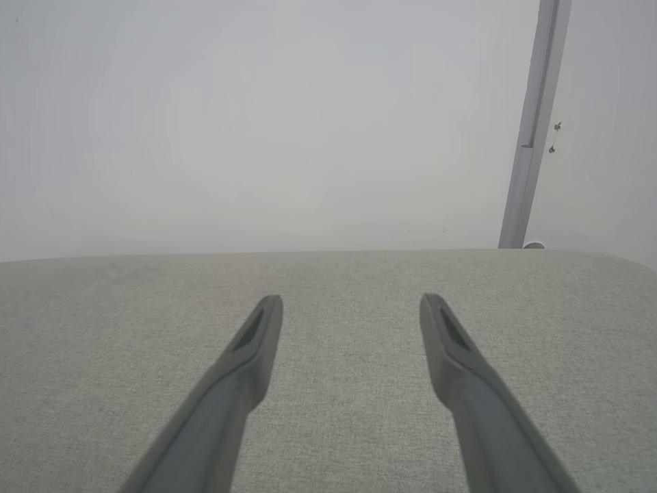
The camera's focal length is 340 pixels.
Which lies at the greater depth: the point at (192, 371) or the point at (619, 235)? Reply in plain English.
The point at (619, 235), by depth.
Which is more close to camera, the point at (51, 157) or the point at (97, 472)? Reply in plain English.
The point at (97, 472) is in front.
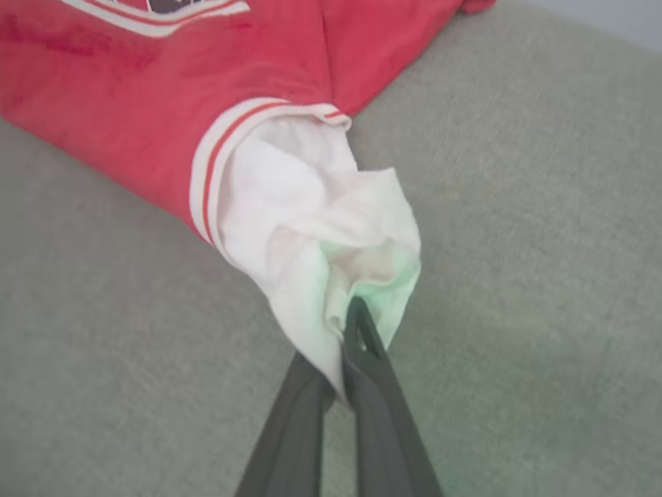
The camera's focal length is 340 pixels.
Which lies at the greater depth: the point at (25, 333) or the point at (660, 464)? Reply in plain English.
The point at (25, 333), by depth.
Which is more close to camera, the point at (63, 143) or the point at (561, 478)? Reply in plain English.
The point at (561, 478) is in front.
